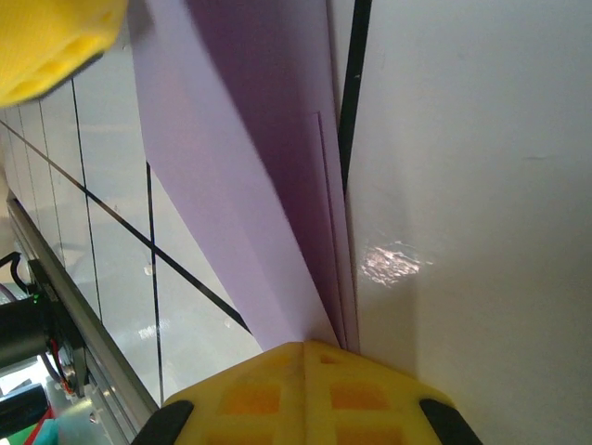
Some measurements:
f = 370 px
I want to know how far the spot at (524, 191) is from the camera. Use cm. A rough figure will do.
5 centimeters
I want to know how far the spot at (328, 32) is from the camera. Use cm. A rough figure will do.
7 centimeters
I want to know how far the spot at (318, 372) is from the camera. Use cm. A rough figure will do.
7 centimeters
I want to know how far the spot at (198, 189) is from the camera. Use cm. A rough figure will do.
12 centimeters
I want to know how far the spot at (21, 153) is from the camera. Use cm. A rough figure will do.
39 centimeters
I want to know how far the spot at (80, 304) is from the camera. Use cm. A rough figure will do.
31 centimeters
